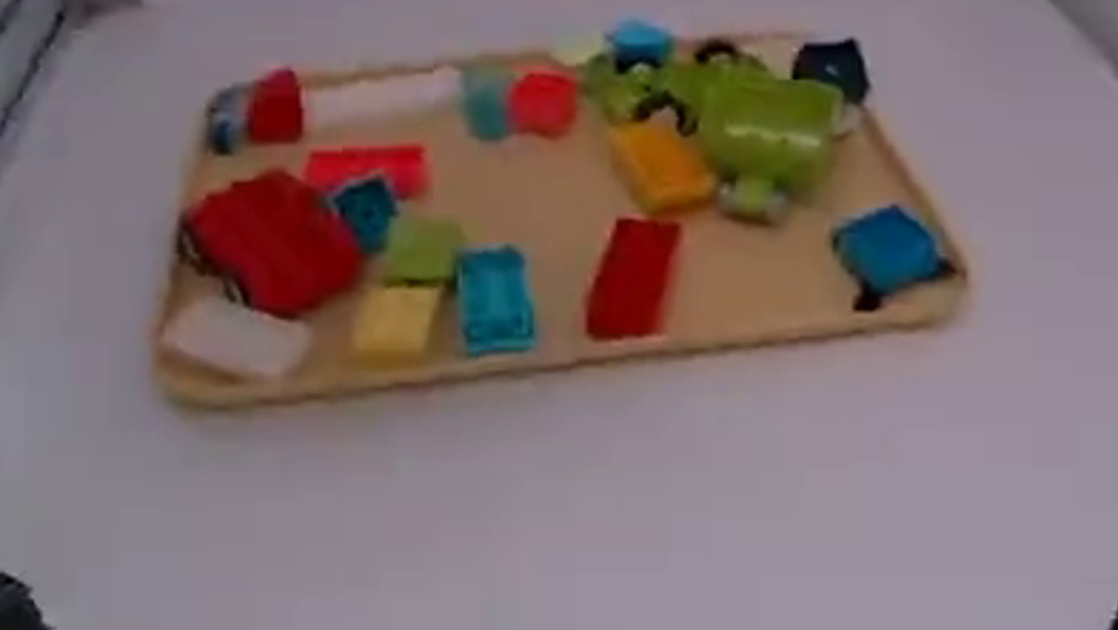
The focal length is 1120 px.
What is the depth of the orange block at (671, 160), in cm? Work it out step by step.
Actual size: about 3.9 cm
Edge pixels: (628, 178), (697, 151)
Size in pixels = sqrt((697 - 628)^2 + (178 - 151)^2) = 74 px
Distance = focal length * actual size / size in pixels = 1120 * 3.9 / 74 = 59.0 cm
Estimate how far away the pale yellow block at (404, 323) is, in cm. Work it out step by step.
Actual size: about 3.6 cm
Edge pixels: (353, 318), (433, 327)
Size in pixels = sqrt((433 - 353)^2 + (327 - 318)^2) = 81 px
Distance = focal length * actual size / size in pixels = 1120 * 3.6 / 81 = 49.8 cm
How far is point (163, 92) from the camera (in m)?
0.695
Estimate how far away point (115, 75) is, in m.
0.713
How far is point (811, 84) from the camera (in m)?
0.586
